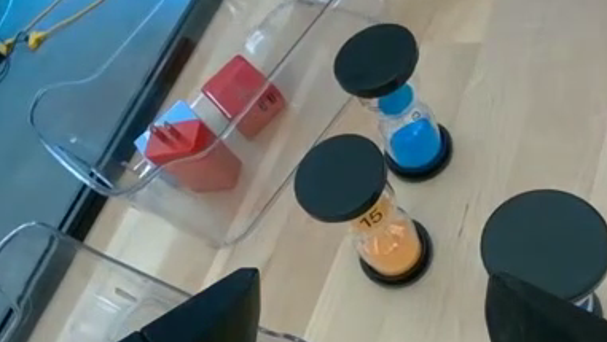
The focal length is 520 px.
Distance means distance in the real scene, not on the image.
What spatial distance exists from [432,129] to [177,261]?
0.215m

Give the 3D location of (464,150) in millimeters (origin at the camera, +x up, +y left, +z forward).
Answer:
(13, -107, 340)

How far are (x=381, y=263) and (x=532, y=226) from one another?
0.117 meters

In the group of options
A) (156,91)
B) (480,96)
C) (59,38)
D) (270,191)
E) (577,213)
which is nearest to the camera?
(577,213)

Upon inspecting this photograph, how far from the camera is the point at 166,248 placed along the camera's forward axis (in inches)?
16.11

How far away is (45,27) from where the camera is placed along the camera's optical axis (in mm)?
2743

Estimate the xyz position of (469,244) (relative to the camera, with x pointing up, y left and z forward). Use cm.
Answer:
(-4.4, -10.0, 30.5)

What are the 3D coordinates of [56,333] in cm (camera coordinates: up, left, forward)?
(-13.1, 19.8, 41.3)

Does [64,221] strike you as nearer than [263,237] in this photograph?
No

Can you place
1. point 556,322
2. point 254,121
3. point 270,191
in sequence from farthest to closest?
point 254,121, point 270,191, point 556,322

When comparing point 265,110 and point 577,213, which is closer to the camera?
point 577,213

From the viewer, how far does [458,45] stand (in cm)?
39.0

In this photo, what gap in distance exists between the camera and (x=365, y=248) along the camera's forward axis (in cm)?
28.9

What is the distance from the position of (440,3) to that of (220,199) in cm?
23.6

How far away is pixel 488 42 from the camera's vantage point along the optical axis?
1.242ft

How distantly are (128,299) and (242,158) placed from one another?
0.467ft

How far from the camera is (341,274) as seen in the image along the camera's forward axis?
1.087 feet

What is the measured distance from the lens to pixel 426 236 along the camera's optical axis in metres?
0.315

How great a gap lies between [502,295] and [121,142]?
1.441 ft

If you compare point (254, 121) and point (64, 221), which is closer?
point (254, 121)

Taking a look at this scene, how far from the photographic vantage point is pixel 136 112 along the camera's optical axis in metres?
0.495

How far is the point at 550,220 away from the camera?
19.3cm

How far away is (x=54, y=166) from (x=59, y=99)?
5.942 ft
